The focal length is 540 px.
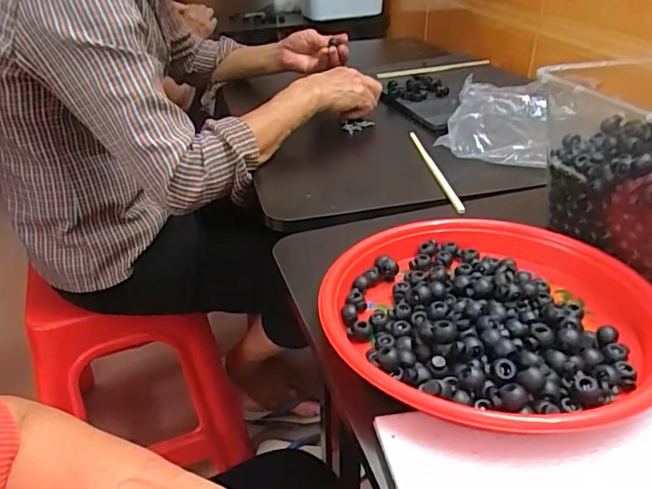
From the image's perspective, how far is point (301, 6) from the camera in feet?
5.080

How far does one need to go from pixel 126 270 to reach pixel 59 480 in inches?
21.85

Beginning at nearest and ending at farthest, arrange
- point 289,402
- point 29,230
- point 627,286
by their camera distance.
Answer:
point 627,286 < point 29,230 < point 289,402

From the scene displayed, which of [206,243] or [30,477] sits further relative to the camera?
[206,243]

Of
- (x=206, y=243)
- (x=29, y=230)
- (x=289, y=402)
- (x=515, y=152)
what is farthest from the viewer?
(x=289, y=402)

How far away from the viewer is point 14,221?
30.32 inches

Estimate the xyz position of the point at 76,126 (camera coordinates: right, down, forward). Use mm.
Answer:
(-343, -162, 720)

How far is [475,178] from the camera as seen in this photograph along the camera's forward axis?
639 mm

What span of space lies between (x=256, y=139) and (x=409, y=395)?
16.73 inches

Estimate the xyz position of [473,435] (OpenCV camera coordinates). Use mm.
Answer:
(89, 116, 332)

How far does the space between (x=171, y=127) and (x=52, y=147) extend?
215 mm

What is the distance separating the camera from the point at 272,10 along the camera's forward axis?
5.279 ft

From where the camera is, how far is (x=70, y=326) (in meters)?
0.880

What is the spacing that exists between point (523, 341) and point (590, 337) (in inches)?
2.08

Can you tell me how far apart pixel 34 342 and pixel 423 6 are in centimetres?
128.7

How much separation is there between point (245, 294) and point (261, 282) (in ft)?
0.115

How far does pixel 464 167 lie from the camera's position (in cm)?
66.0

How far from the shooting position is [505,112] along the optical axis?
2.542 ft

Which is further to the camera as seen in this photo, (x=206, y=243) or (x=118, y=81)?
(x=206, y=243)

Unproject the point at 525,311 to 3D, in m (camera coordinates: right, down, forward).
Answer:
(0.145, 0.049, 0.402)

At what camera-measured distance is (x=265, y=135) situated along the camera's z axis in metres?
0.684

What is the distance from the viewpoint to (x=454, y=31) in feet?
4.683

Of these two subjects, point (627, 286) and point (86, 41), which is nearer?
point (627, 286)
